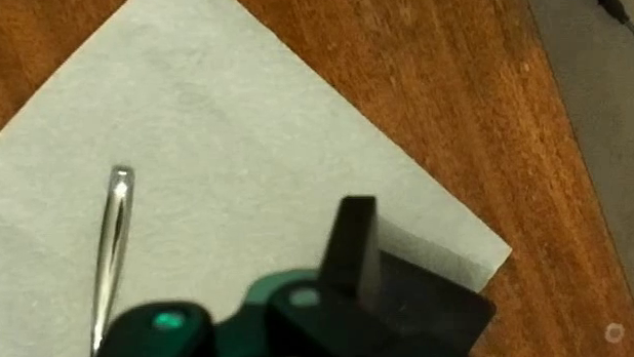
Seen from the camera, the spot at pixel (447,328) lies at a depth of 46 centimetres.
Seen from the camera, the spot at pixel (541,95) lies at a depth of 48 centimetres.
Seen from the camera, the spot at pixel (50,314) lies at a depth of 47 centimetres.
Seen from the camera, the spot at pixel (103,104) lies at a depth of 46 centimetres.
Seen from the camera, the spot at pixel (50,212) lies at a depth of 46 centimetres.
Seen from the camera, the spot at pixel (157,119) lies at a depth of 46 centimetres.
